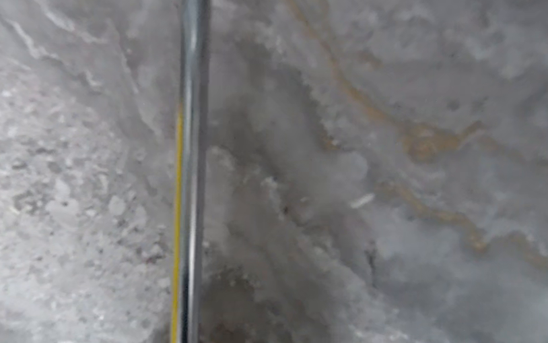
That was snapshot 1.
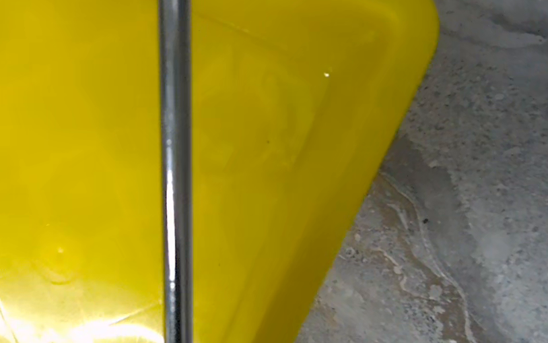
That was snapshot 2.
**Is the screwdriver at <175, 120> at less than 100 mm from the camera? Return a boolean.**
True

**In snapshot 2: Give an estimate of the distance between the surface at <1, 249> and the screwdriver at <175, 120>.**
155 mm

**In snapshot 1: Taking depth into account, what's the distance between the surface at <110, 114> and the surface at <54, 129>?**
13 mm

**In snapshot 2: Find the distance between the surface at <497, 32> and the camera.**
198 mm

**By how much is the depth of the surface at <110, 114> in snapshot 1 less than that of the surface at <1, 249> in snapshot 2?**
88 mm

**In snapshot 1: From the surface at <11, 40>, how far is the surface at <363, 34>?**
72 mm

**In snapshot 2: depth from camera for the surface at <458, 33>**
196 mm

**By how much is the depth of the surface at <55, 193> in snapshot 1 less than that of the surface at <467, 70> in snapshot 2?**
104 mm

